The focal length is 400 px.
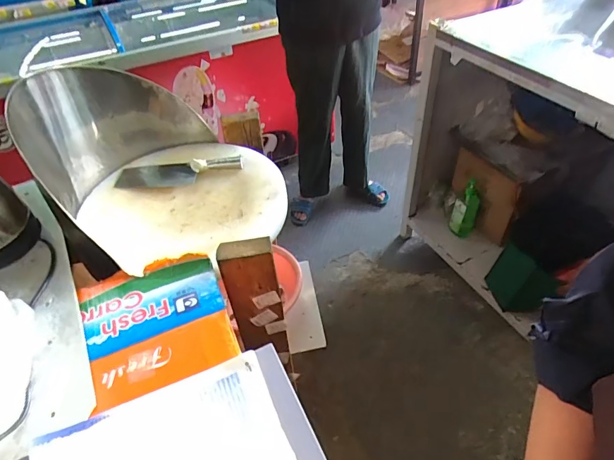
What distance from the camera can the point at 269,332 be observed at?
92.3 centimetres

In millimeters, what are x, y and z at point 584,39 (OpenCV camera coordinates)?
(931, -641, 1332)

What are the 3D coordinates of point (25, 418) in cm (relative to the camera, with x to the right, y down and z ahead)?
(-39.8, 26.7, 58.2)

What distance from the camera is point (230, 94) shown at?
1908 millimetres

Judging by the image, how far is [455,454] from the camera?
1.207 metres

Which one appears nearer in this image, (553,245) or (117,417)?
(117,417)

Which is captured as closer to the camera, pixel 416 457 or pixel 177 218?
pixel 177 218

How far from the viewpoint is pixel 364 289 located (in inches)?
67.04

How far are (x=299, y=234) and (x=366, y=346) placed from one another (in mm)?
704

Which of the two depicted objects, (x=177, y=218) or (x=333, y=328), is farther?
(x=333, y=328)

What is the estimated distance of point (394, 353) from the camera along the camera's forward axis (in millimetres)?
1505

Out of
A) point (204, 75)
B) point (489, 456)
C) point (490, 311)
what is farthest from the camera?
point (204, 75)

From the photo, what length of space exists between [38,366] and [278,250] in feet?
2.622

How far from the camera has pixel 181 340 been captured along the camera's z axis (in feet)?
2.139

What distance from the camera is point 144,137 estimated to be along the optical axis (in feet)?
3.700

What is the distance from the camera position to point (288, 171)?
236.2 centimetres

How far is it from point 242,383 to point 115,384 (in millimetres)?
209

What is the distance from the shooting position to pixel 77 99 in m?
0.899

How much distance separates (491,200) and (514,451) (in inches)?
35.70

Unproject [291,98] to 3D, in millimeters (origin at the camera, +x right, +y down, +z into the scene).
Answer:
(-75, -659, 2029)

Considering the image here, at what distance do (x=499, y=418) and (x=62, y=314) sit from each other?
1276mm

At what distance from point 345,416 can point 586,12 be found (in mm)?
1562

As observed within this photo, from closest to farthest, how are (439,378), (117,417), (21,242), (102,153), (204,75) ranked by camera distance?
(117,417) < (21,242) < (102,153) < (439,378) < (204,75)
